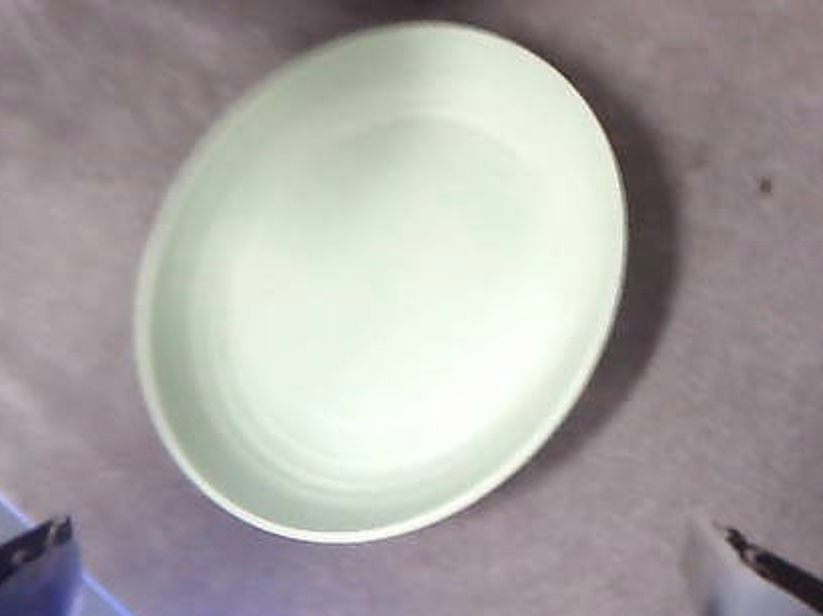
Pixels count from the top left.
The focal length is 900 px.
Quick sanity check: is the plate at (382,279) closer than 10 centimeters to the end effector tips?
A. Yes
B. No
B

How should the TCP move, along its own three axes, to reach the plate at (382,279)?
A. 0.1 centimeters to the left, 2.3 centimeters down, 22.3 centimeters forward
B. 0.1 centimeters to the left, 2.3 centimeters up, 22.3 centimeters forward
A

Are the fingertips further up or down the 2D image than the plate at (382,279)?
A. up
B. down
B

